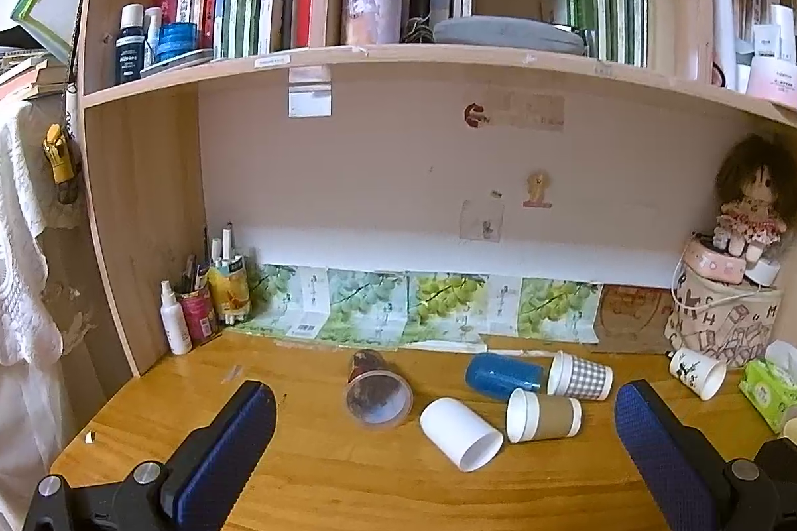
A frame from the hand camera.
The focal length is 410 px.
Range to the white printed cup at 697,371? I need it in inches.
21.3 inches
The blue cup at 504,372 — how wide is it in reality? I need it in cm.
6.6 centimetres
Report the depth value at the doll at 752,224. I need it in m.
0.548 metres
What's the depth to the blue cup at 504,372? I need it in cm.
55.2 centimetres
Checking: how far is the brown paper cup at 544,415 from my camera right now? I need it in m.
0.468 metres
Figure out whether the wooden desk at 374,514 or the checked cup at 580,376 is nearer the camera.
the wooden desk
